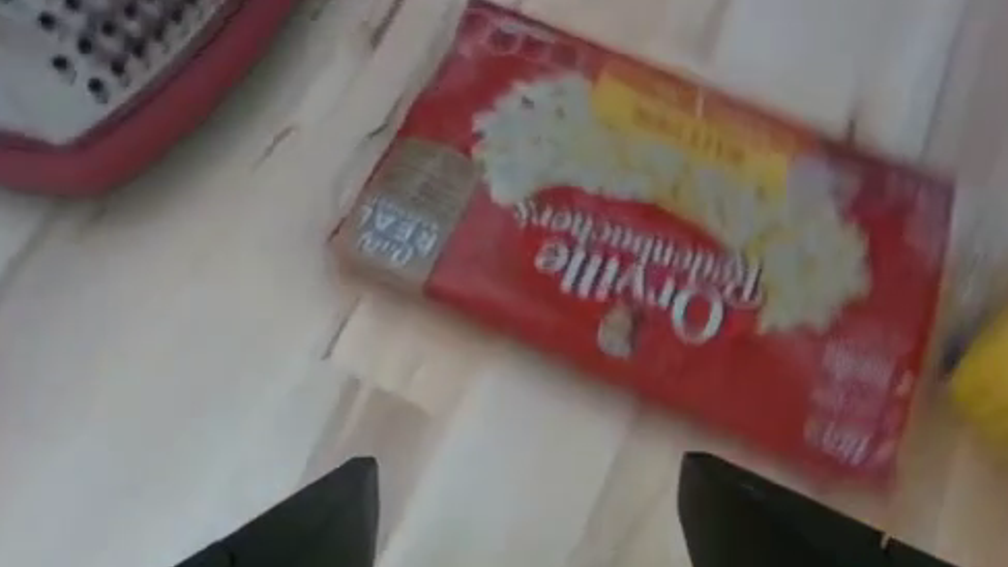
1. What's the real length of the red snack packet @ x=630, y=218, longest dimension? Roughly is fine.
Maybe 6in.
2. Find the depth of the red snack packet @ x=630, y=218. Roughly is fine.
Around 7in.
